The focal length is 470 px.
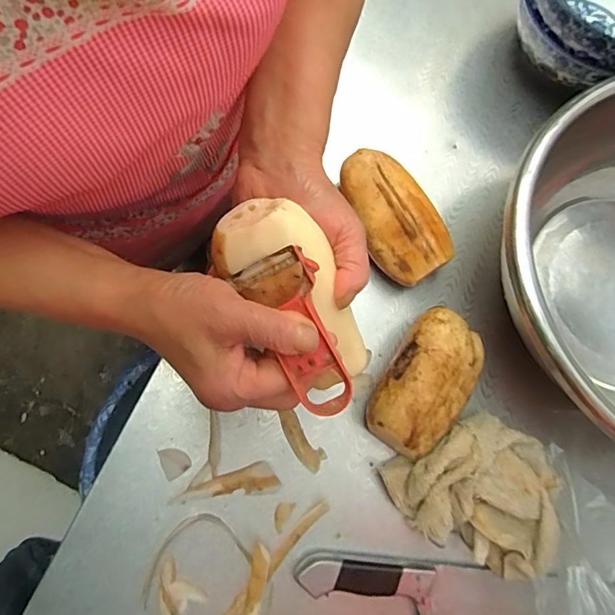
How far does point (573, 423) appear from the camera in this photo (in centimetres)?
50.7

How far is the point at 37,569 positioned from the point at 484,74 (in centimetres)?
126.4

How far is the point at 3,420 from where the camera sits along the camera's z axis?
114.3 cm

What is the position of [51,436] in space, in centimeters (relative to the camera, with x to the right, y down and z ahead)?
(-64.9, 32.4, 115.1)

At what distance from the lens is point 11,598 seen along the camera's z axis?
2.958 ft

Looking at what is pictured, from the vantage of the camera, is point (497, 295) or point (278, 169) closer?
point (278, 169)

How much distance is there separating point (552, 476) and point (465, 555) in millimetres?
110

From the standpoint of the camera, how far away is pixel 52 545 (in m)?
1.106

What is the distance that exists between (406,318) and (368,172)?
0.160 m

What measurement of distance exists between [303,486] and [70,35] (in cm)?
41.9

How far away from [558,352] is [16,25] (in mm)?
410

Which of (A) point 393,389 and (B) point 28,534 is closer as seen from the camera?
(A) point 393,389

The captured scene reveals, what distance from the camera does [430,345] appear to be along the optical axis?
1.482 ft

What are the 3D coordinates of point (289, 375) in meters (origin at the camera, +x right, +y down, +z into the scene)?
(-0.012, 0.040, 0.293)

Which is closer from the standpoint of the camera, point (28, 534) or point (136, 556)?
point (136, 556)

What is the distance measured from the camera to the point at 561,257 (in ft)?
1.821

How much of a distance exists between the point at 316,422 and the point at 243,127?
0.977 feet

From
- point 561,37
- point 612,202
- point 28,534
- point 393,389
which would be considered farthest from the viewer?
point 28,534

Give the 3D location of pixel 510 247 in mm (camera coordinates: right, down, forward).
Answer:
(168, -53, 412)

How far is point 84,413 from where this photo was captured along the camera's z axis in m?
1.182

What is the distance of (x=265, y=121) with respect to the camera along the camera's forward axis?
30.5 centimetres

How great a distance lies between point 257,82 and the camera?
0.303 meters

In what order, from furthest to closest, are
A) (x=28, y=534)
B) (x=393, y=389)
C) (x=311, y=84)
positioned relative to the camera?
(x=28, y=534) → (x=393, y=389) → (x=311, y=84)
